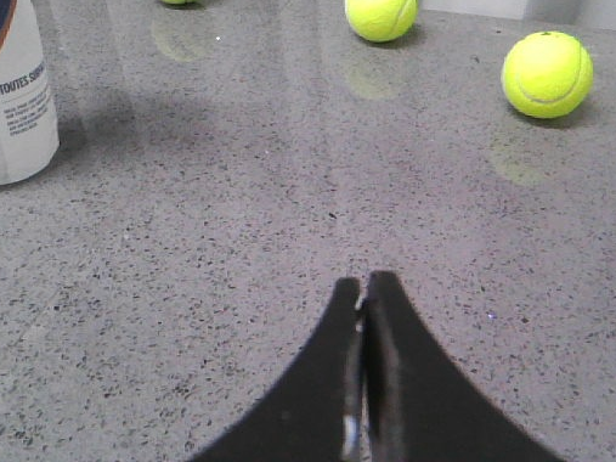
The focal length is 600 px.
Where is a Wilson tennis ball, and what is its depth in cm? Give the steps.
Location: (548, 67)
Endpoints: (502, 74), (592, 74)
Apparent span = 592 - 502 = 90 px
Physical span ~ 6.5 cm
Distance from the camera = focal length * physical span / apparent span = 600 * 6.5 / 90 = 43.3 cm
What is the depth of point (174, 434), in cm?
24.9
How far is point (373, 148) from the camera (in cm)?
43.0
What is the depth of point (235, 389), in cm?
26.7
